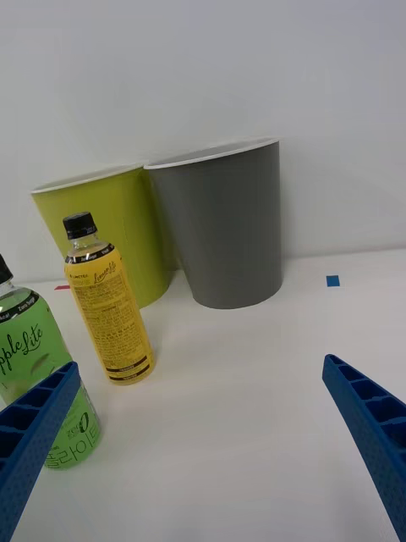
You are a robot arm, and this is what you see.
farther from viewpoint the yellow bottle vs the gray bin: the gray bin
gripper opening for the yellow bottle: 61 mm
